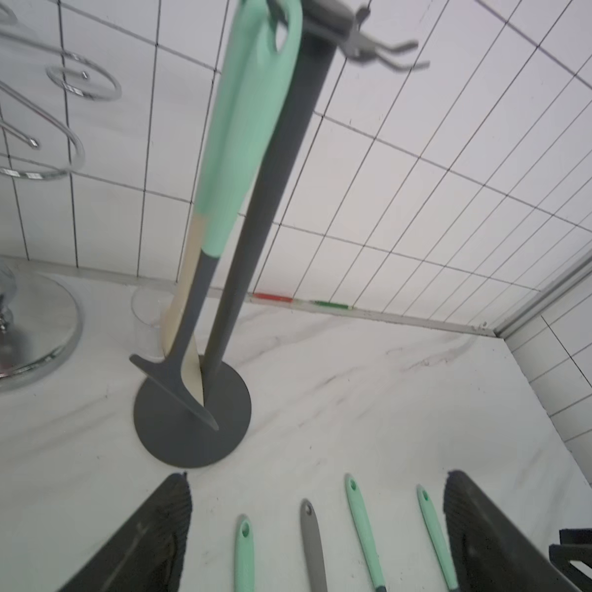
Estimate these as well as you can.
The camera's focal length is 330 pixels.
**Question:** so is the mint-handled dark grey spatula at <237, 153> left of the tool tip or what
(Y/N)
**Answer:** Y

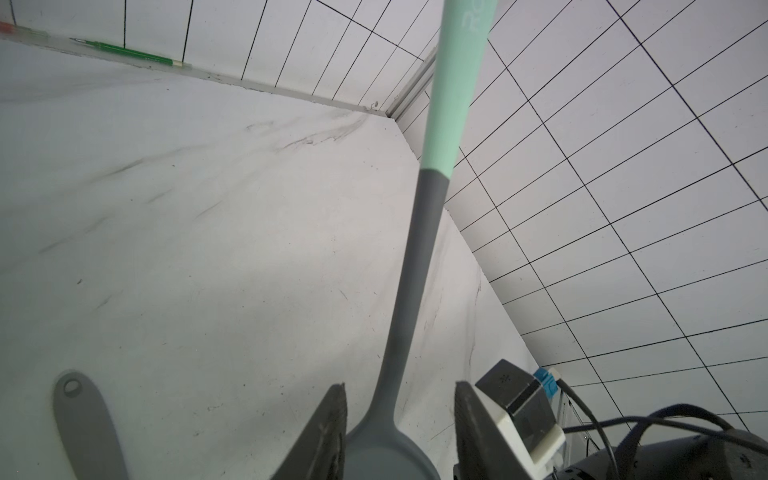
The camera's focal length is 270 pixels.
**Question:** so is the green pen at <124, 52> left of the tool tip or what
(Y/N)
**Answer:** Y

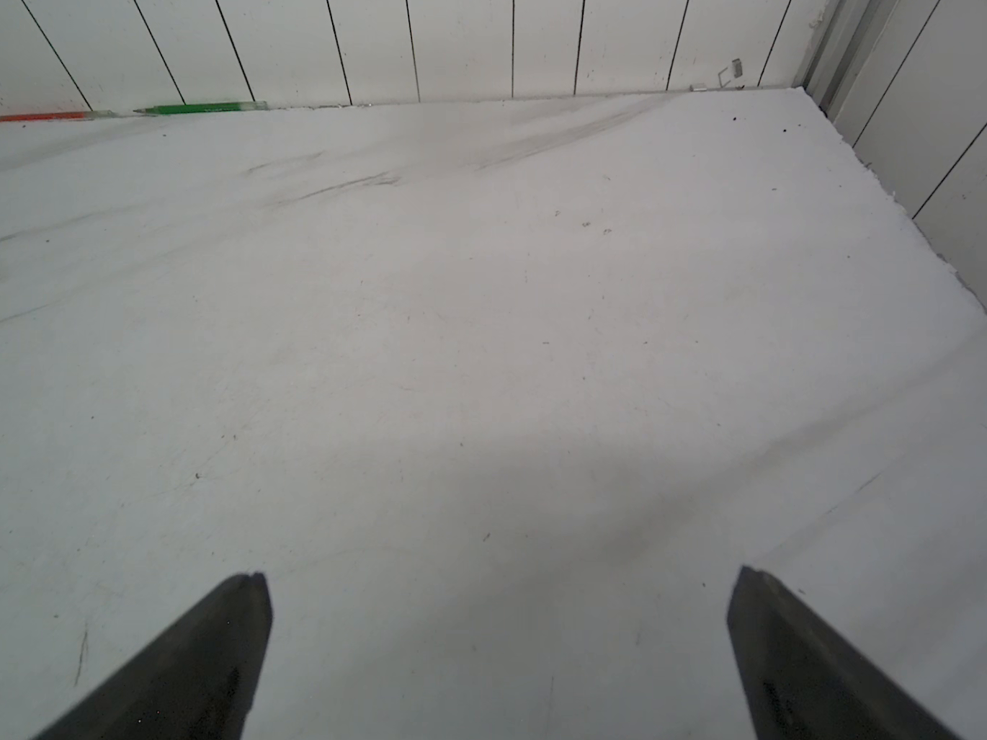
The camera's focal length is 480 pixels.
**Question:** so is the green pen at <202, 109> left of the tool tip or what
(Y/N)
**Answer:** Y

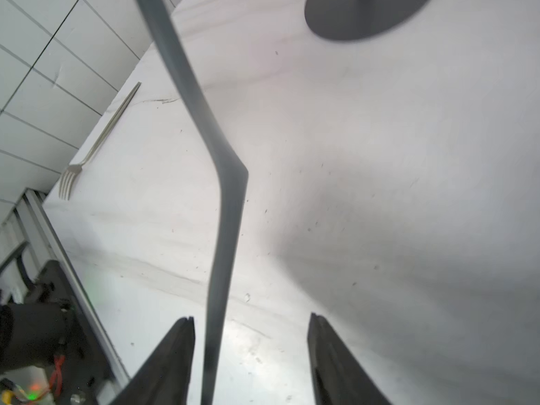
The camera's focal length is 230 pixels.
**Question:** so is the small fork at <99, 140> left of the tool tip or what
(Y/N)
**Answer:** Y

